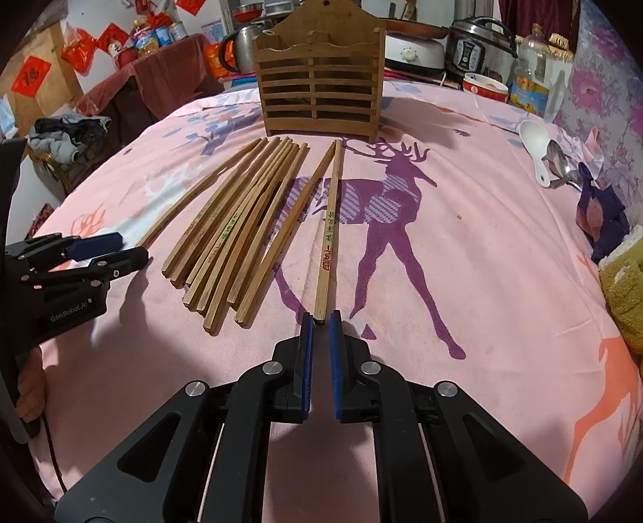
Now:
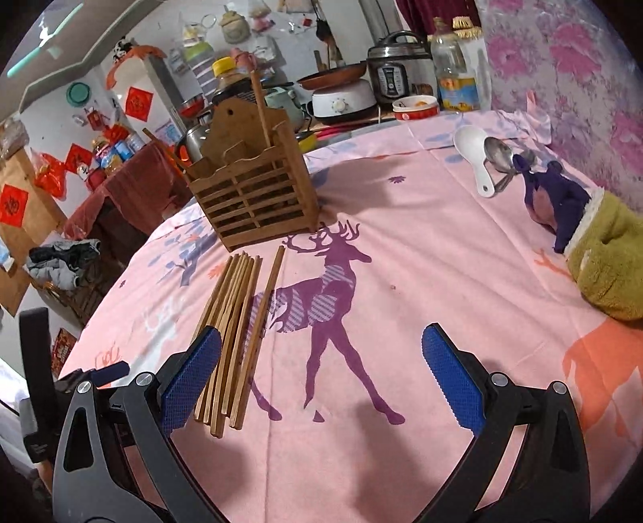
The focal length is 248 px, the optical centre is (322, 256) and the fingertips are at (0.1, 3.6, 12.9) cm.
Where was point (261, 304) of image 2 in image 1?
[304, 188]
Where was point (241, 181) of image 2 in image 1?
[318, 64]
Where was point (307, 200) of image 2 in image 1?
[377, 109]
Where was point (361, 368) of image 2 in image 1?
[424, 285]
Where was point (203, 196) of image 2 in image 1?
[264, 67]
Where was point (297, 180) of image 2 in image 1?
[378, 85]
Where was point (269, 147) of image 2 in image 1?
[363, 42]
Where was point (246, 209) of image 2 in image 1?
[310, 95]
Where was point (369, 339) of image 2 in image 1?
[435, 256]
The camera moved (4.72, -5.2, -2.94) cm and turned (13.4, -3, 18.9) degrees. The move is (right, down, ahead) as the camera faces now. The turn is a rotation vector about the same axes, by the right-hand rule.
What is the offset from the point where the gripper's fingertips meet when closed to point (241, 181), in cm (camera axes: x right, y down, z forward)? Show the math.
Match in image 1: (318, 64)
Lens distortion: too large to triangulate
Depth by eye ≈ 28.2 cm
Right of the camera ≈ -9.8 cm
Down from the camera ≈ -9.3 cm
Offset = (right, down, depth) - fingertips = (-9.8, -9.3, 28.2) - (0.1, 3.6, 12.9) = (-9.9, -12.9, 15.3) cm
Between the fingers? no
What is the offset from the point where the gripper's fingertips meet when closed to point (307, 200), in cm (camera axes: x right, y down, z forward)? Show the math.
Match in image 1: (377, 109)
Lens distortion: significant, but it mostly cancels in the depth
Without the rotation = (377, 109) rotated by (-13.4, 3, -18.9) degrees = (347, 167)
Shift in x = 347 - 307 = 40 px
Pixels from centre = 347 - 322 = 25 px
Depth = (focal length × move right - pixels from centre × move ahead) / shift = (248 × 4.72 - 25 × (-2.94)) / 40 = (1170.56 - (-73.5)) / 40 = 1244.06 / 40 = 31.1 cm
Right of the camera ≈ -1.9 cm
Down from the camera ≈ -7.2 cm
Offset = (right, down, depth) - fingertips = (-1.9, -7.2, 31.1) - (0.1, 3.6, 12.9) = (-2.0, -10.8, 18.2) cm
Between the fingers? no
